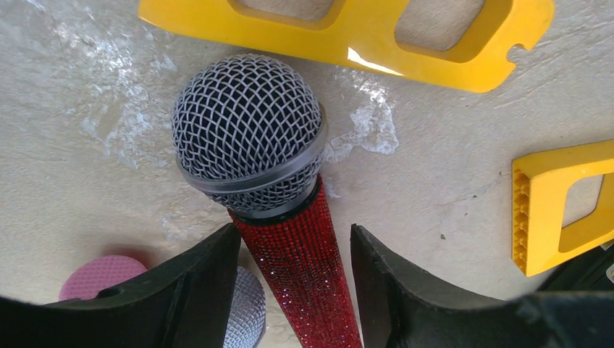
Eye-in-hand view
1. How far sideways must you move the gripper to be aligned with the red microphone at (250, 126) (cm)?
1.0 to the left
